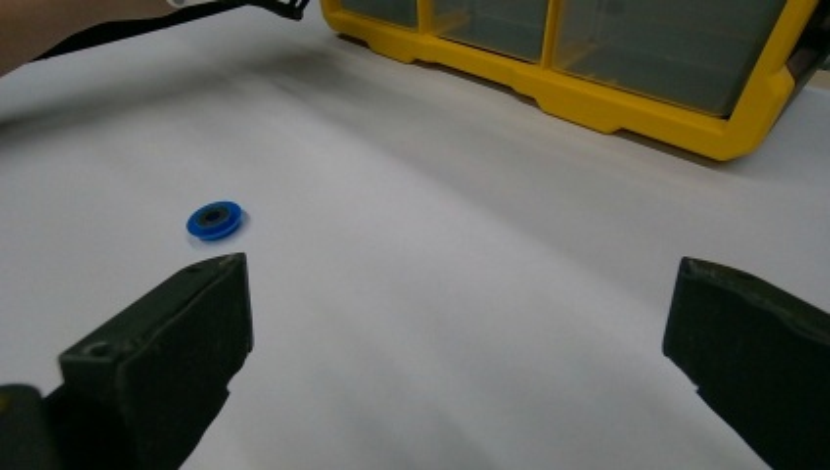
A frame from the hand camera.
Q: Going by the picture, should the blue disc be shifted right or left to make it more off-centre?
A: left
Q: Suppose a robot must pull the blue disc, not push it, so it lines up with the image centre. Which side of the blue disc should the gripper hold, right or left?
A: right
